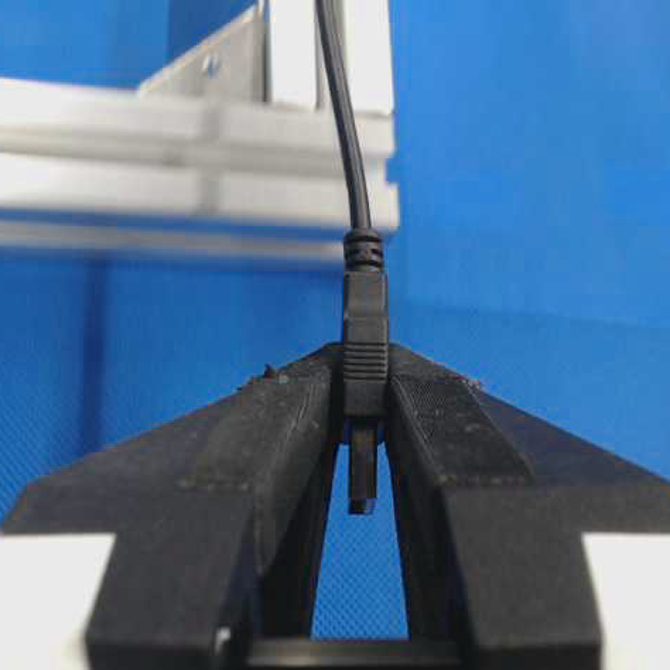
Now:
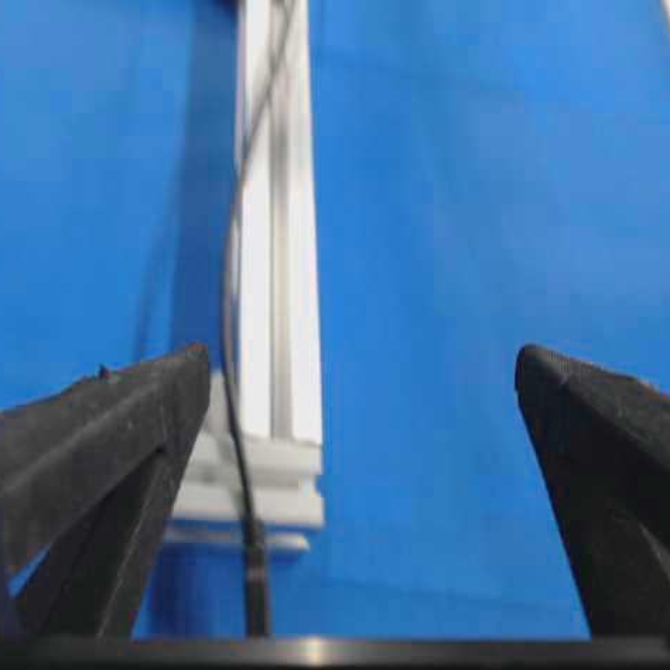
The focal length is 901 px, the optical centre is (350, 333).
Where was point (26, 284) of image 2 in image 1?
out of view
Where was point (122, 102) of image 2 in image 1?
out of view
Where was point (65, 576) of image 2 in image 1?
on the gripper
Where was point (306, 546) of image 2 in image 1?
hidden
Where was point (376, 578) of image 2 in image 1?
[470, 304]
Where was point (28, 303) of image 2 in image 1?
out of view
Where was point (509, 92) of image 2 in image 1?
out of view
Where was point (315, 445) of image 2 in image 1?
[384, 116]
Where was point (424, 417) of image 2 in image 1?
[532, 90]
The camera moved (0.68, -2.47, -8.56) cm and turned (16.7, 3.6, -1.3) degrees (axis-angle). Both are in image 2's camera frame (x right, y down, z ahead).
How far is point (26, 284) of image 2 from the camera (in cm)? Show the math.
In image 1: out of view, so can't triangulate
Estimated depth: about 33.5 cm
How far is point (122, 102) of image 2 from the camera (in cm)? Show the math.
In image 1: out of view, so can't triangulate
Estimated depth: about 40.5 cm
